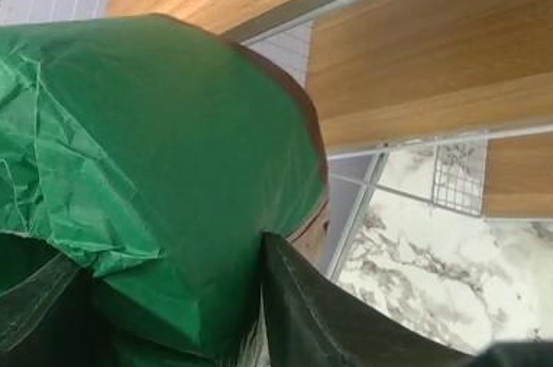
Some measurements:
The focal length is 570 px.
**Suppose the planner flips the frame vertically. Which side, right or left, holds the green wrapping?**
Left.

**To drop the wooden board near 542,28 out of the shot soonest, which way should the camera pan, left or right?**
Left.

